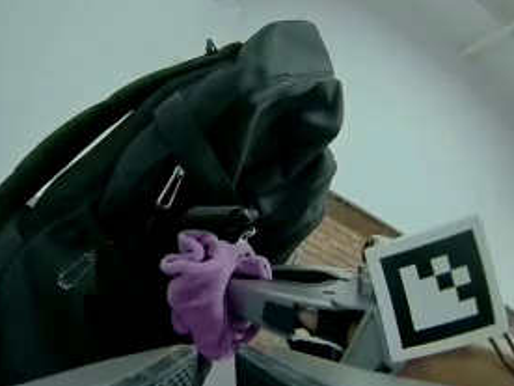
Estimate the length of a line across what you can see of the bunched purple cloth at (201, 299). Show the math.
Physical size ≈ 8.5 cm
Opposite edges: (173, 328), (252, 249)
Size in pixels = sqrt((252 - 173)^2 + (328 - 249)^2) = 112 px
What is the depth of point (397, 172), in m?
1.740
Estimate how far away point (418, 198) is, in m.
1.747
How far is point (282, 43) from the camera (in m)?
0.209
